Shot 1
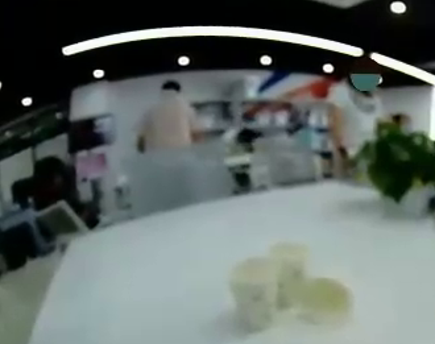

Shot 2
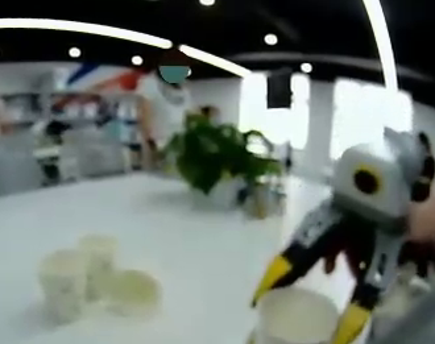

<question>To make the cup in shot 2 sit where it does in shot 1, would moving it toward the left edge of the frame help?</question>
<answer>No.</answer>
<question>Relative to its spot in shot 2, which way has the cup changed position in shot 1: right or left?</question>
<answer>Right.</answer>
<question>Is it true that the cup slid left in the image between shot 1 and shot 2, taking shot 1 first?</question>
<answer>Yes.</answer>
